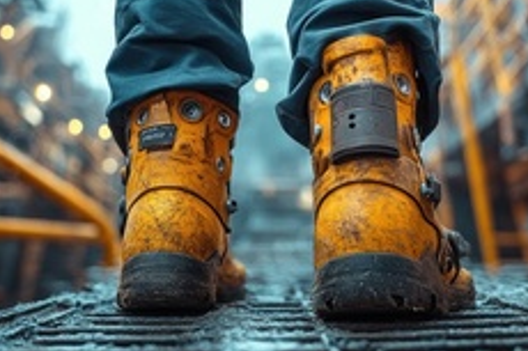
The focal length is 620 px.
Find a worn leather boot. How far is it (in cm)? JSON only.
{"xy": [377, 191], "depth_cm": 44.8}
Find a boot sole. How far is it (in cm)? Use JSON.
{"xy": [382, 287], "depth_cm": 41.7}
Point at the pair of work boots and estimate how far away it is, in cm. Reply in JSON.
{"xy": [347, 198], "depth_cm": 45.1}
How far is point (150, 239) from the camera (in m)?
0.487
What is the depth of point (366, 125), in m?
0.457
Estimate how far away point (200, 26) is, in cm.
56.3
